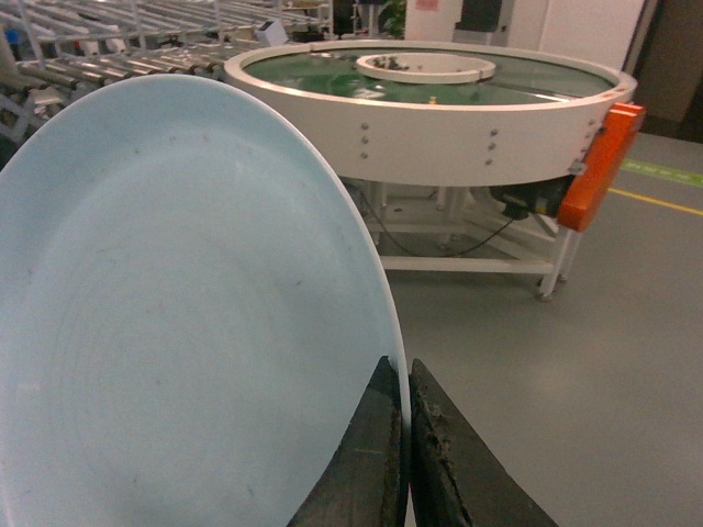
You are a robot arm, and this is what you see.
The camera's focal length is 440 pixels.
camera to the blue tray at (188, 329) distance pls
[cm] ~13.4 centimeters
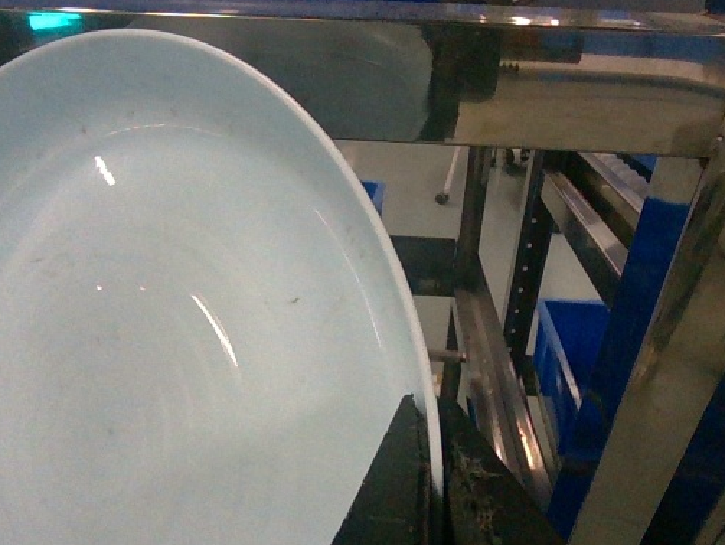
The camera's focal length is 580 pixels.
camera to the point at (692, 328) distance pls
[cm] ~23.1 centimeters
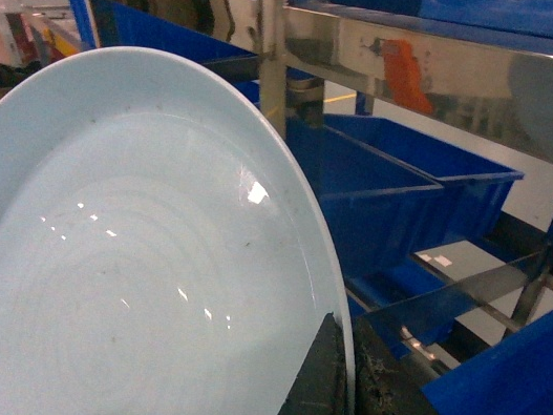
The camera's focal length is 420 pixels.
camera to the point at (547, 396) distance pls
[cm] ~50.0 centimeters
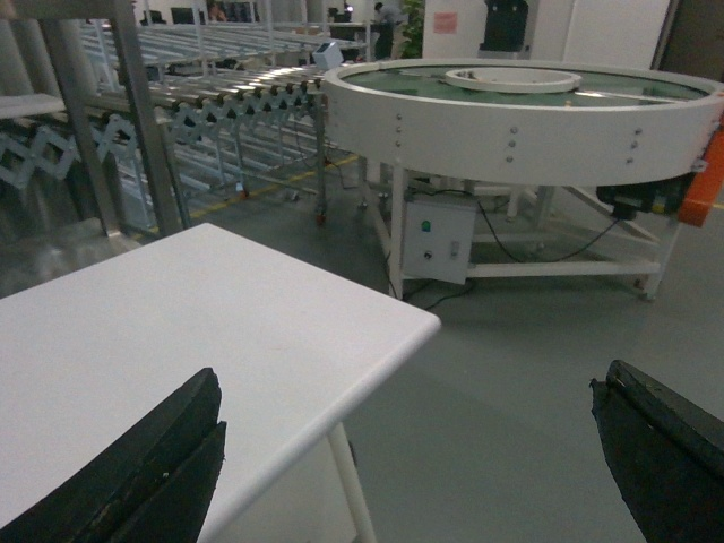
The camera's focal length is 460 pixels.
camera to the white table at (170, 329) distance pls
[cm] ~56.2 centimeters
